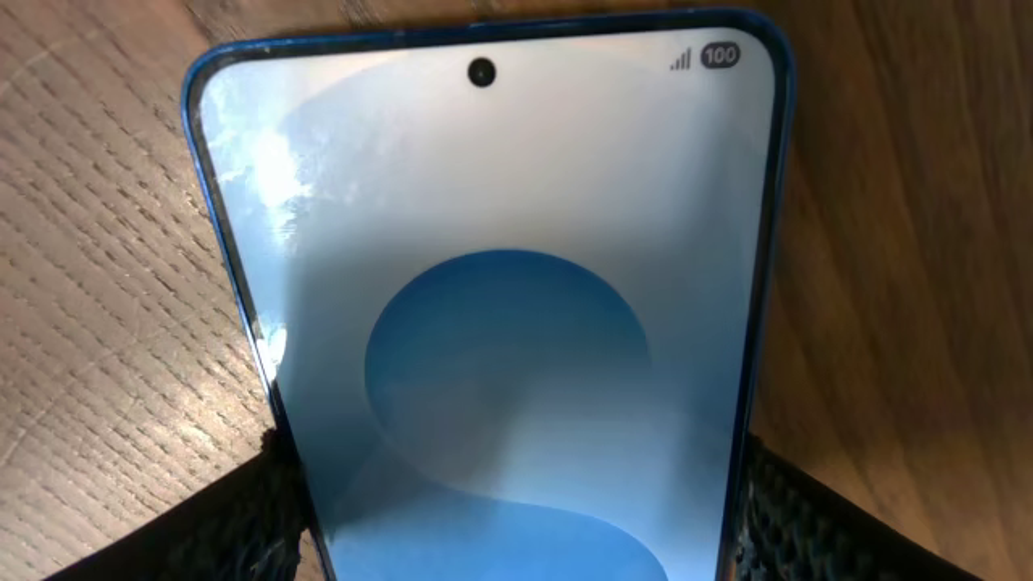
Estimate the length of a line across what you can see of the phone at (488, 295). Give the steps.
Real size: about 7.5 cm
Edges: (238, 295), (764, 295)
Size in the image = 764 - 238 = 526 px
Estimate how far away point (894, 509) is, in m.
0.105
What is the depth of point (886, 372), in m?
0.092
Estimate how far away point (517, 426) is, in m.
0.083
